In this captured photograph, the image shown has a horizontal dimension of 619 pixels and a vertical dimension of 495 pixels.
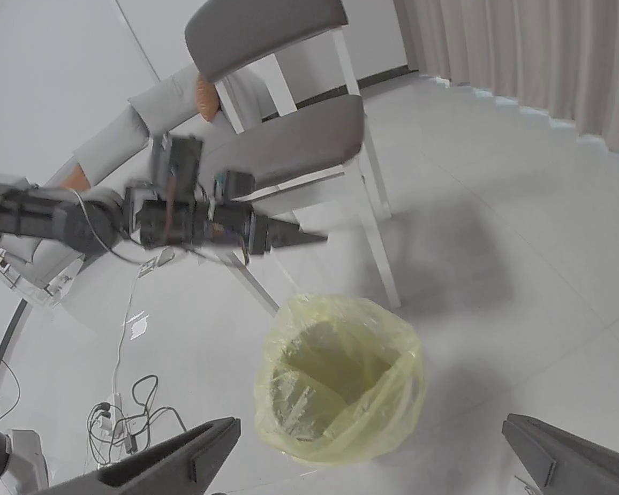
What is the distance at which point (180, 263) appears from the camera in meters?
1.355

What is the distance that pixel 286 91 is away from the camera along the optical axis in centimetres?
170.8

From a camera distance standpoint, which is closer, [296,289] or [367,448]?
[367,448]

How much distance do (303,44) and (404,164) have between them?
5.604 feet

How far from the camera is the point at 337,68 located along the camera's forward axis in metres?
2.257

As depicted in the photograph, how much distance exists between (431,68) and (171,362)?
2.571 metres

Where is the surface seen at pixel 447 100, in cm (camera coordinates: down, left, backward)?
(-98.3, -84.0, -155.8)

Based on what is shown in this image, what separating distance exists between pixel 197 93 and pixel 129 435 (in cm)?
172.3

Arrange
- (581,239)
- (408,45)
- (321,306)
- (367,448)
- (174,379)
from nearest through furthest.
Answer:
(367,448) < (321,306) < (581,239) < (174,379) < (408,45)

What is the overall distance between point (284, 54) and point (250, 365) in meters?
2.399

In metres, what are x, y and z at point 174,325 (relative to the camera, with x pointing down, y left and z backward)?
(0.287, 0.539, -1.036)

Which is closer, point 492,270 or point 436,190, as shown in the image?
point 492,270

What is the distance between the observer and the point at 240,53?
620mm

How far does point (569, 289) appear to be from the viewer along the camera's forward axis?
48.3cm

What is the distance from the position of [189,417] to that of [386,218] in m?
0.894

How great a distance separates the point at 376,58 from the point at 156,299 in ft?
8.179

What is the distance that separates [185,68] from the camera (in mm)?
1906

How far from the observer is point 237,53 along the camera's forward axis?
62.0 cm

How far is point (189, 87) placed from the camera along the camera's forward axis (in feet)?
6.384

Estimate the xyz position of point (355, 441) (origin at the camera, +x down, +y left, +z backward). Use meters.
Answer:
(0.232, -0.047, -0.282)

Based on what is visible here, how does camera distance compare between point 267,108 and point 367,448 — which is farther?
point 267,108

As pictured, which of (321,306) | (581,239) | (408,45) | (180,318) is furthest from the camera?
(408,45)

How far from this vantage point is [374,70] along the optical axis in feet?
7.465
